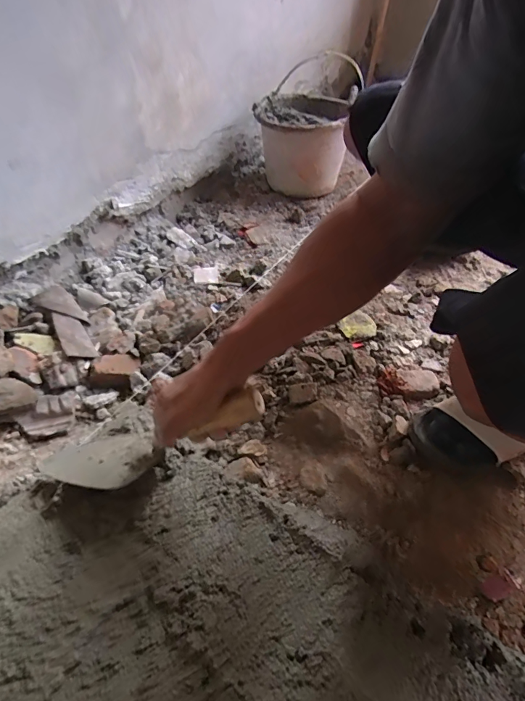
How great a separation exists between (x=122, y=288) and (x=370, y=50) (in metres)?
1.301

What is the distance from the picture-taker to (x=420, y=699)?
14.15 inches

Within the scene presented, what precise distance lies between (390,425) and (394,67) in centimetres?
141.2

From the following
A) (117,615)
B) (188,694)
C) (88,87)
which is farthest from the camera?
(88,87)

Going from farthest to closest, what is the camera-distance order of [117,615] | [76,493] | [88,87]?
1. [88,87]
2. [76,493]
3. [117,615]

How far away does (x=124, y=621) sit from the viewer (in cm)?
40.4

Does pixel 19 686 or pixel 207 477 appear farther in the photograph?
pixel 207 477

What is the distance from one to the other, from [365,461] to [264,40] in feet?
3.425

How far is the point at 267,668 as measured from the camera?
0.378 metres

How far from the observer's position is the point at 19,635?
1.296ft

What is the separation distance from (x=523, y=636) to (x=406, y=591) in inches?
4.53

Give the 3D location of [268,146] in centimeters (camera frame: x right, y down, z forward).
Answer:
(1.5, -50.3, 99.7)

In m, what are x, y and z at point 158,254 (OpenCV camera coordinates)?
(-0.235, -0.217, 0.911)

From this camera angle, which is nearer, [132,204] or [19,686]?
[19,686]

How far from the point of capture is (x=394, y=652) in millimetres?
385

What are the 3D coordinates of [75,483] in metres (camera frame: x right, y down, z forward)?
(-0.217, 0.154, 0.466)

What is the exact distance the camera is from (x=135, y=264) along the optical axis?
88.6cm

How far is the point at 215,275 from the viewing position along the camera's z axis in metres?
0.830

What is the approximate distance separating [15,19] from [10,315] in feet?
1.443

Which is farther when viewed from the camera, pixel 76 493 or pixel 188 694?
pixel 76 493

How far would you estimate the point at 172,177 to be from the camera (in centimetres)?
94.6

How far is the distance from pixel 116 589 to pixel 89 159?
0.706 meters

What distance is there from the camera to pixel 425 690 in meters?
0.363
